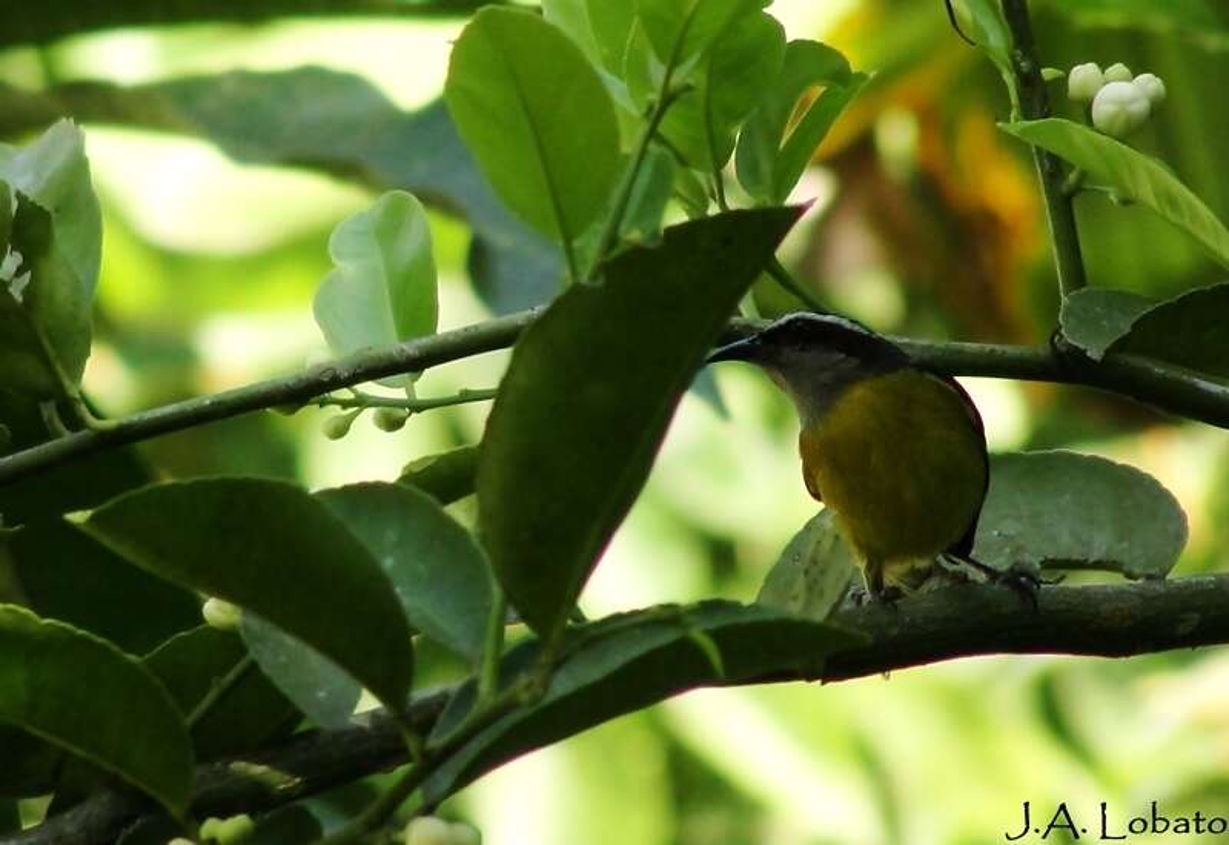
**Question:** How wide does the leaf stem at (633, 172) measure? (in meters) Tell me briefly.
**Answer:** 0.002 m wide.

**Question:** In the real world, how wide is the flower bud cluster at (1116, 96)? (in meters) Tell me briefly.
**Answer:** About 0.018 m across.

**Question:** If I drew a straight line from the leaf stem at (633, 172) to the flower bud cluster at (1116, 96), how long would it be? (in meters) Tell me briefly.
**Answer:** I get 0.117 m.

